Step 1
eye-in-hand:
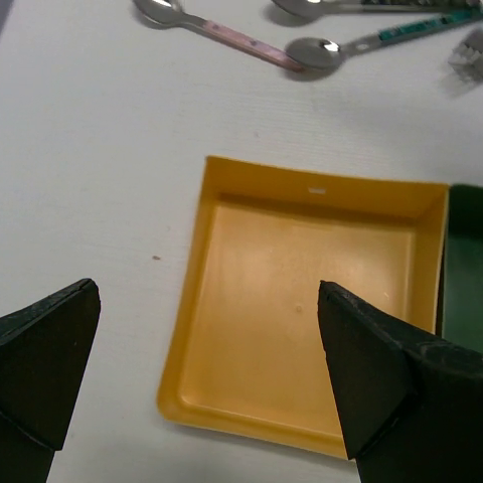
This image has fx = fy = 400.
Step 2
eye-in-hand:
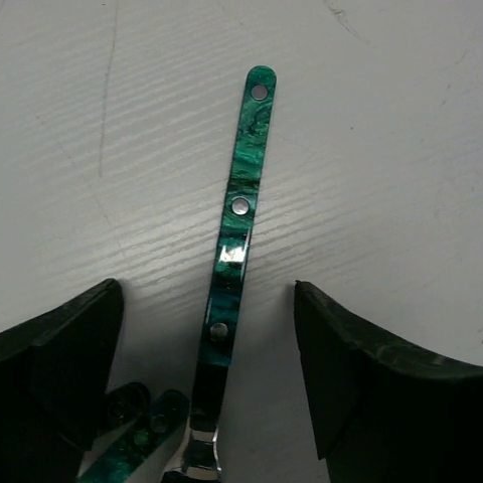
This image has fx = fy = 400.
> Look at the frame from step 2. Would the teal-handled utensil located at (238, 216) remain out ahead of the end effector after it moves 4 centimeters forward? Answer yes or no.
no
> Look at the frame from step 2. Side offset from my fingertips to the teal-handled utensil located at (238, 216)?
1.2 centimeters right
